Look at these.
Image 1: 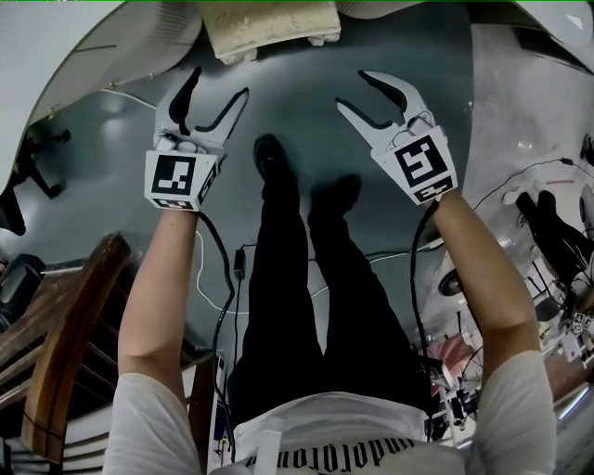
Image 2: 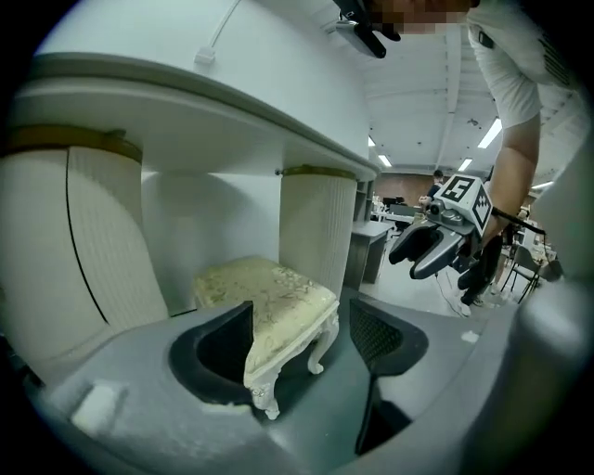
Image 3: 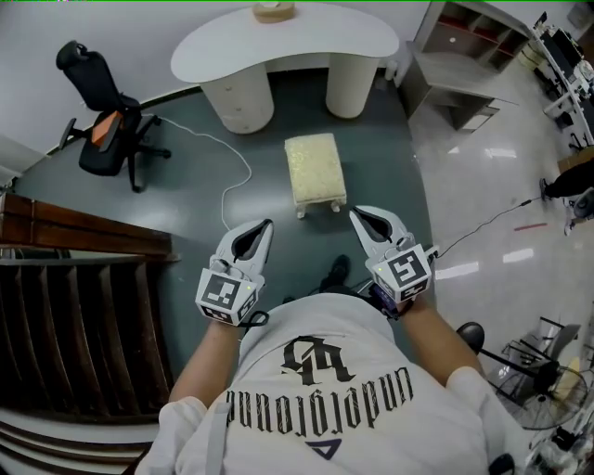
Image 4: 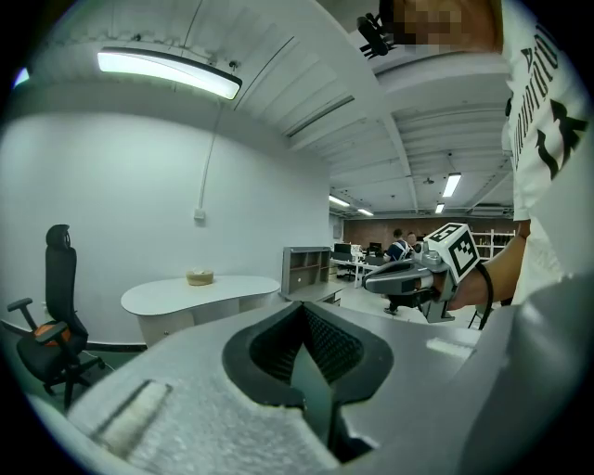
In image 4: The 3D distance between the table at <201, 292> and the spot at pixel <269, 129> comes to 181.5 cm.
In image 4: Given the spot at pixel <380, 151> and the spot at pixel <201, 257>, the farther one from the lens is the spot at pixel <380, 151>.
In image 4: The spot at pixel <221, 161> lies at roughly 112.0 cm from the camera.
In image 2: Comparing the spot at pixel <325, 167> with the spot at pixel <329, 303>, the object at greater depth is the spot at pixel <325, 167>.
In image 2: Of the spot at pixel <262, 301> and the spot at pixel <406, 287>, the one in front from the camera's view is the spot at pixel <262, 301>.
